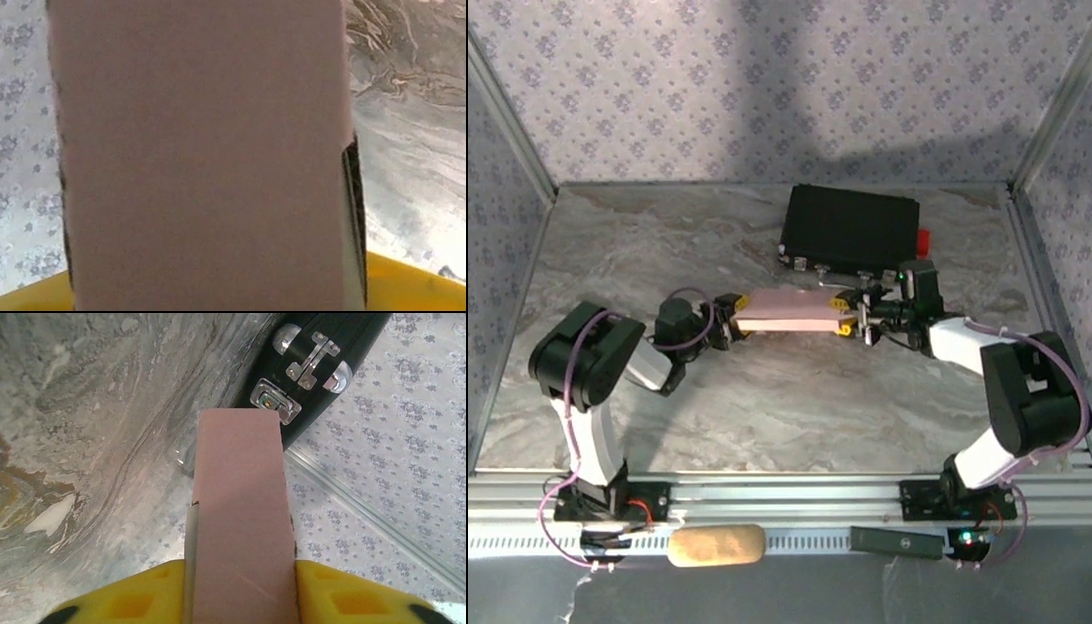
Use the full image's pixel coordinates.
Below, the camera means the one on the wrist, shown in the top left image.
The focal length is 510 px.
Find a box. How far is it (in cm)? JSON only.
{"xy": [193, 29], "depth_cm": 5.1}
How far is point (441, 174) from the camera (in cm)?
26.7
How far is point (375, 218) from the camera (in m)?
0.488
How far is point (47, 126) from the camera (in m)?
0.775
